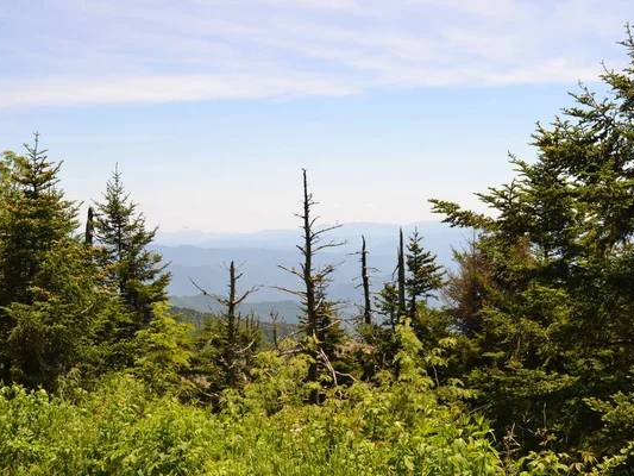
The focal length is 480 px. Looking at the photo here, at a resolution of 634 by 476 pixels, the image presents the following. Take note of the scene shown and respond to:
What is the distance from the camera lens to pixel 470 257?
74.0 ft

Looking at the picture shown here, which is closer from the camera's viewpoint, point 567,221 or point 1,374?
point 567,221

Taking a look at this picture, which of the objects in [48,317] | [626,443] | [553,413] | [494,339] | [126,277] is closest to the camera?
[626,443]

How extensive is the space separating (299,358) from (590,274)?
5.51 metres

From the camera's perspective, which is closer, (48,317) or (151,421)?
(151,421)

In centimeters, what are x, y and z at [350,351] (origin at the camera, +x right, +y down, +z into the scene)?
(182, 619, 2602)

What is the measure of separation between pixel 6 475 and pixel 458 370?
16508 mm

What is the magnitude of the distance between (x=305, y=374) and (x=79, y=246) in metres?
11.9

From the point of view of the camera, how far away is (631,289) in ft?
25.7

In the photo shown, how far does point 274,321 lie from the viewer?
110ft

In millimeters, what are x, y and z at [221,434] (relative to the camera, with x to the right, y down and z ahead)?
(-1248, 2588, 6324)

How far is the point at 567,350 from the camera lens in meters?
9.99

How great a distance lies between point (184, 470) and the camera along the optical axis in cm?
500

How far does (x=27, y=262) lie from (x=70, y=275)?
51.1 inches

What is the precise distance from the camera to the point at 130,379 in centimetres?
870

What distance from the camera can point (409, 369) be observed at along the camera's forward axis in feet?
21.3

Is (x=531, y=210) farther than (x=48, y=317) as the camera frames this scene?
No

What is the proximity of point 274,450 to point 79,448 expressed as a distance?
2193 mm

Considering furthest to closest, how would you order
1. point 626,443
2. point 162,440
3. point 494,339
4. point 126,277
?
point 126,277 → point 494,339 → point 626,443 → point 162,440

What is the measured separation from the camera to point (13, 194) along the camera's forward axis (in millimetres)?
16497

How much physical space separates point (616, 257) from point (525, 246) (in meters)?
10.3

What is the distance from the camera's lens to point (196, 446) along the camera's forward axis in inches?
219

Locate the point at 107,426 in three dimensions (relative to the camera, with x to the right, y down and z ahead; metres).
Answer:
(-2.51, 2.26, 5.81)
